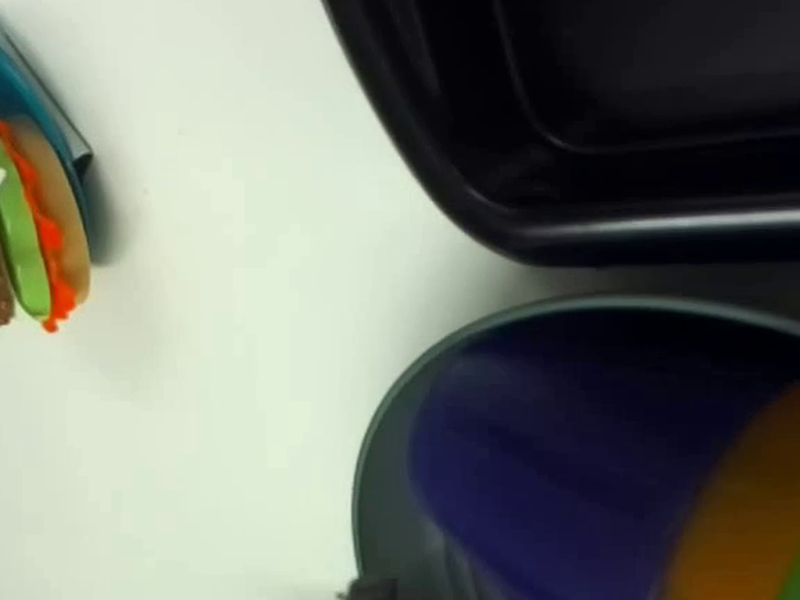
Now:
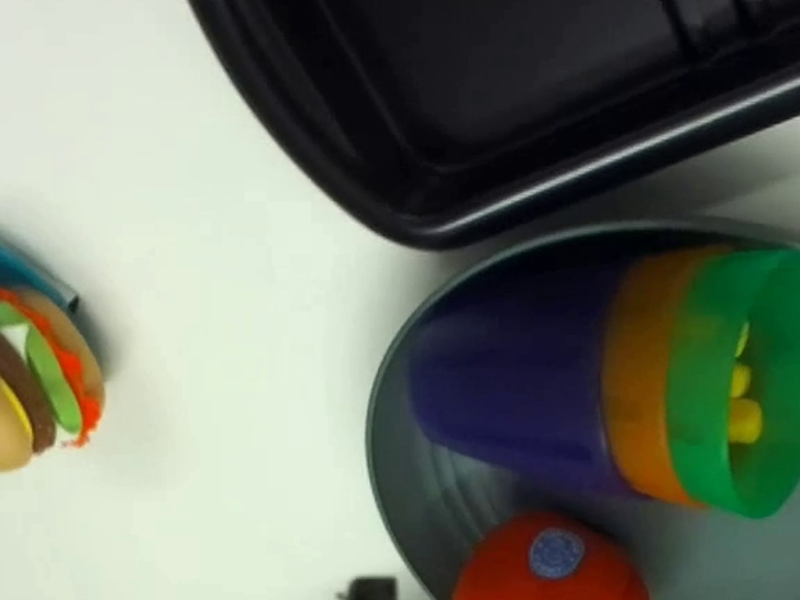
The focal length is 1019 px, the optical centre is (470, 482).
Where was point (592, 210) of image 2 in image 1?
[756, 275]
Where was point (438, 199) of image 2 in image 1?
[537, 184]
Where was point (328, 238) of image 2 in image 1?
[392, 184]
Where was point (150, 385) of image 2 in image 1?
[153, 287]
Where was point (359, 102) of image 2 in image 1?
[474, 8]
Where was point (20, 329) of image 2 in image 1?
out of view
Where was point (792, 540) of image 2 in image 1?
out of view
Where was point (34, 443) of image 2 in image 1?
out of view
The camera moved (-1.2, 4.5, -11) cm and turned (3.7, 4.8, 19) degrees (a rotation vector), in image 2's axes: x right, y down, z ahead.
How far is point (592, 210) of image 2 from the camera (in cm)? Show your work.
In image 1: (756, 275)
Lens distortion: small
With the camera's turn undone = (756, 275) rotated by (-3.7, -4.8, -19) degrees = (595, 279)
Parallax in y = 279 - 210 = 69 px
Pixels from centre = 279 - 482 = -203 px
Depth = (focal length × move down - pixels from centre × move ahead) / parallax = (1019 × 4.5 - (-203) × (-11)) / 69 = (4585.5 - 2233) / 69 = 2352.5 / 69 = 34.1 cm
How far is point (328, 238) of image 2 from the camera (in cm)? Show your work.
In image 1: (392, 184)
Lens distortion: small
With the camera's turn undone = (392, 184) rotated by (-3.7, -4.8, -19) degrees = (226, 305)
Parallax in x = 226 - 328 = -102 px
Pixels from centre = 226 - 470 = -244 px
Depth = (focal length × move right - pixels from centre × move ahead) / parallax = (1019 × (-1.2) - (-244) × (-11)) / (-102) = (-1222.8 - 2684) / (-102) = -3906.8 / (-102) = 38.3 cm
